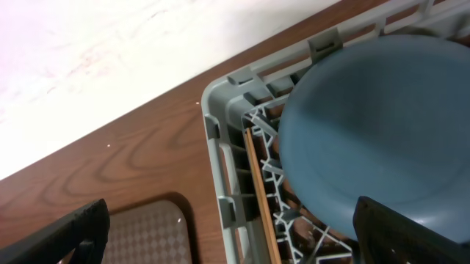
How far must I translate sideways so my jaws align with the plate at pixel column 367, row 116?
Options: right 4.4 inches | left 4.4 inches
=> right 4.4 inches
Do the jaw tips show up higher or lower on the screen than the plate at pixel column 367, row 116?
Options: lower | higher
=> lower
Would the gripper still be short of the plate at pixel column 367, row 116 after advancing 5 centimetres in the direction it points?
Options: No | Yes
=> Yes
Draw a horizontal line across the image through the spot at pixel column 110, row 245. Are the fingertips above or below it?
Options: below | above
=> above
